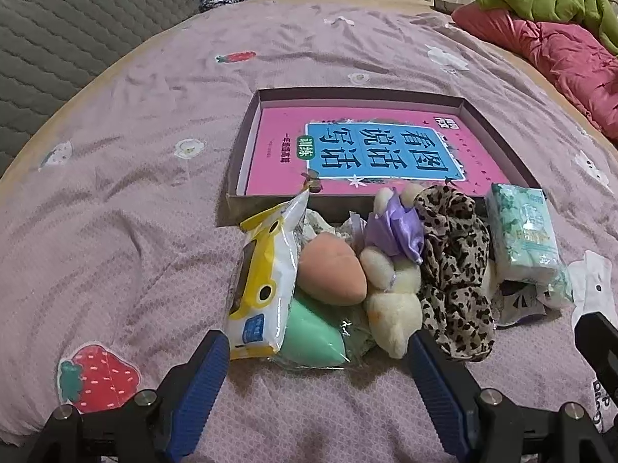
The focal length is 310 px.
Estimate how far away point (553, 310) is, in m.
0.222
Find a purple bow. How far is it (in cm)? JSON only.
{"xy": [395, 231], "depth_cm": 17.1}
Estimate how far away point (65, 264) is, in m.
0.210
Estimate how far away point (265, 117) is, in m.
0.371
